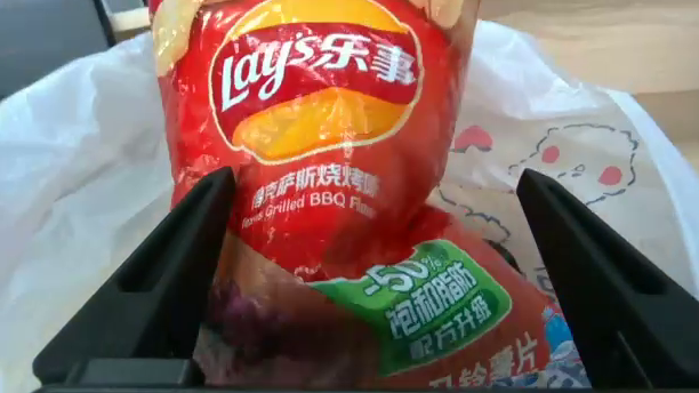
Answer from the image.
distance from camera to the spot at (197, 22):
0.138 metres.
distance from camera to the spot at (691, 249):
0.108 metres.
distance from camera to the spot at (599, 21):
0.366 metres.
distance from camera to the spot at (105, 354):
0.063 metres.
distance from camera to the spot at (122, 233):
0.209 metres.
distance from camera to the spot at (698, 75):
0.368 metres.
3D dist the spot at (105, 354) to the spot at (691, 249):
0.149 metres.
